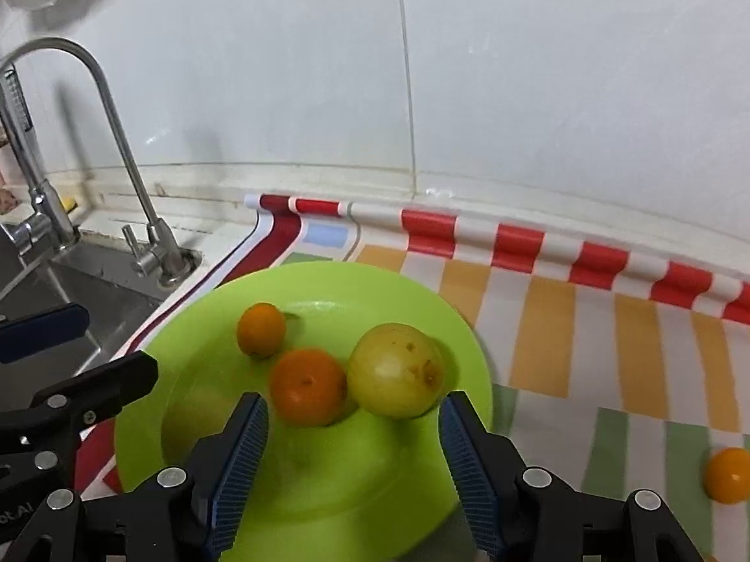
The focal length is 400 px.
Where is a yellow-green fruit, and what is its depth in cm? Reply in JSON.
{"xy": [396, 369], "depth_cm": 18.5}
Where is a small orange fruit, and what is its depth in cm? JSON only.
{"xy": [262, 325], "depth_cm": 24.0}
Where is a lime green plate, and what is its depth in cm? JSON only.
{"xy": [341, 498], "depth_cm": 17.7}
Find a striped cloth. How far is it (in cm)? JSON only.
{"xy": [615, 392], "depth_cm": 20.1}
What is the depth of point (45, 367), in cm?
29.9
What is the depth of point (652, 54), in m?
0.17
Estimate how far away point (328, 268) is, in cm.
29.3
